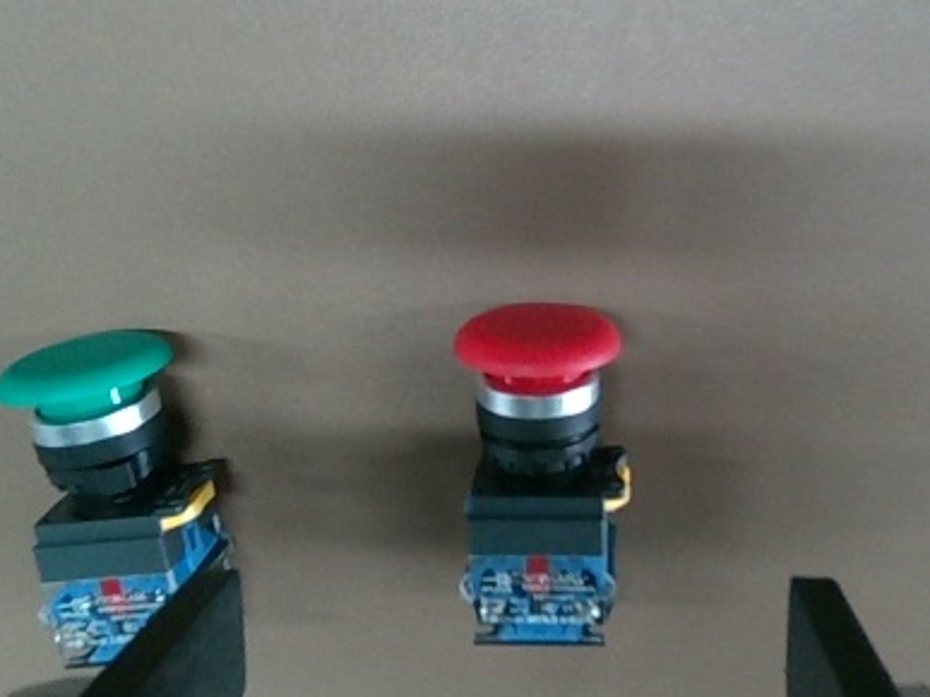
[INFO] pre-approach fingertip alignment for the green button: 0.10 m left / 0.03 m up
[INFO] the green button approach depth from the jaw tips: 0.05 m
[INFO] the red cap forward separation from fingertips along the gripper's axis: 0.05 m
